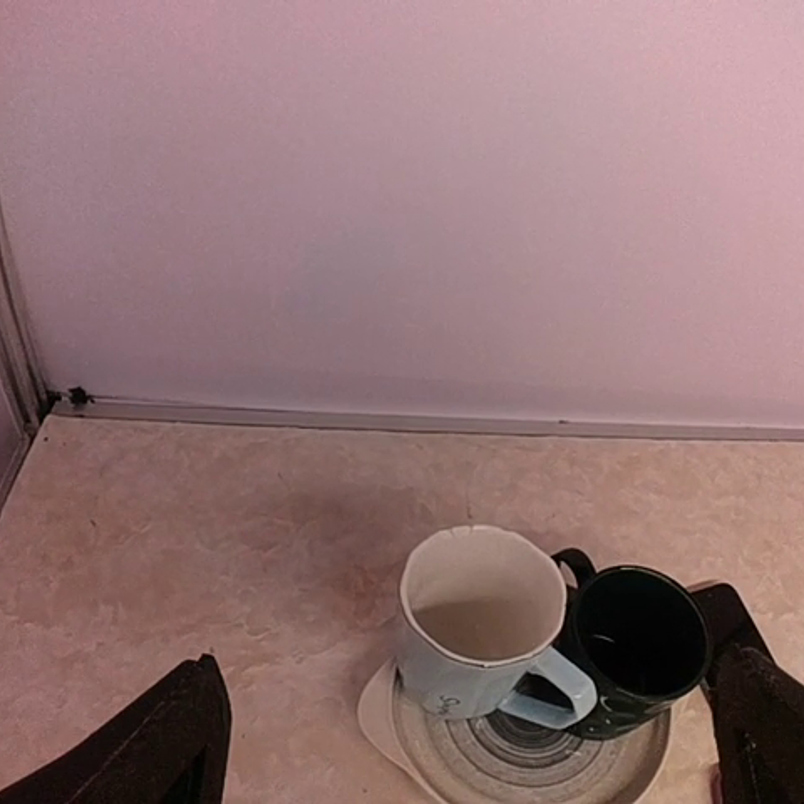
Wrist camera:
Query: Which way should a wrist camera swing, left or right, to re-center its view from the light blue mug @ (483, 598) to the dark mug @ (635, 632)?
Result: Right
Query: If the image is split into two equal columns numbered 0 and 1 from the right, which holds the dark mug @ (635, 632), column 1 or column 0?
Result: Column 0
